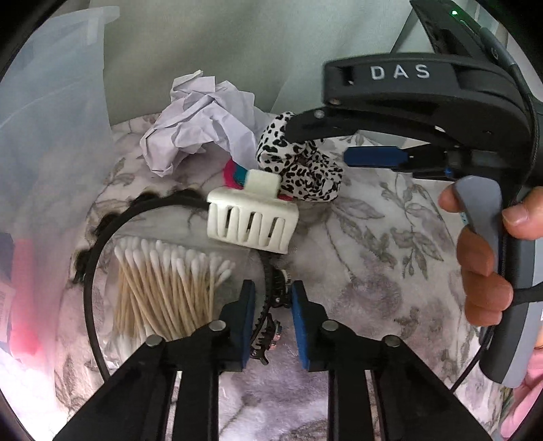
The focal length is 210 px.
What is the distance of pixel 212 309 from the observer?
103mm

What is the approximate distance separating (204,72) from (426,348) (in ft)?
1.132

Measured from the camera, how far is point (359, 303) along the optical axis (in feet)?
0.425

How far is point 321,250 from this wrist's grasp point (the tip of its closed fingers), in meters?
0.048

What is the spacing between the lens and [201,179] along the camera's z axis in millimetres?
171

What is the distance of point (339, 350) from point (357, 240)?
115mm

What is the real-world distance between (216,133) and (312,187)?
8.2 centimetres

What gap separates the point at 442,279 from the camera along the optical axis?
153mm

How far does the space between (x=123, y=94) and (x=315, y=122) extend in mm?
246

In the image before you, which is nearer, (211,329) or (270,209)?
(211,329)

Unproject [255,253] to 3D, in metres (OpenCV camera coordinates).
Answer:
(-0.009, 0.014, 0.138)

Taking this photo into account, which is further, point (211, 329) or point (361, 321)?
point (361, 321)

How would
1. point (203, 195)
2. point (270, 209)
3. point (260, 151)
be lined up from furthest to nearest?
point (203, 195) → point (260, 151) → point (270, 209)

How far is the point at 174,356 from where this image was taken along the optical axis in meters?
0.063

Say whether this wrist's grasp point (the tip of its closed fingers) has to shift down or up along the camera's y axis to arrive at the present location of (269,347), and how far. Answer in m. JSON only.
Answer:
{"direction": "down", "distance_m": 0.027}

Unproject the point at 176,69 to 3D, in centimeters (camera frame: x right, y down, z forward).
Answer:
(-10.4, -18.2, 16.2)

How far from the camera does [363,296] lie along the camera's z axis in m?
0.133

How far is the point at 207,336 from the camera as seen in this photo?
0.071m

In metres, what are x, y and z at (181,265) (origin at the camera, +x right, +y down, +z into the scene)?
(-0.047, 0.018, 0.102)

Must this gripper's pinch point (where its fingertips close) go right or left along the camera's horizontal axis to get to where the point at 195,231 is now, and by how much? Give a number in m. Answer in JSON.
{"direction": "left", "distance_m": 0.052}

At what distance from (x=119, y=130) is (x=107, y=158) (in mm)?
91

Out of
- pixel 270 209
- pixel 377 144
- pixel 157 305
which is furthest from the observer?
pixel 377 144

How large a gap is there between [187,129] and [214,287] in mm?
106

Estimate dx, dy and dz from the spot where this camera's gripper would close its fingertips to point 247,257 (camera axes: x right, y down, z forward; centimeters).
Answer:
(-1.4, -1.8, 0.5)

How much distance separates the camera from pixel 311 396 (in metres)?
0.091

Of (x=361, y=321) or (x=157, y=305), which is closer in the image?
(x=157, y=305)

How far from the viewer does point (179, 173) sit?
6.76 inches
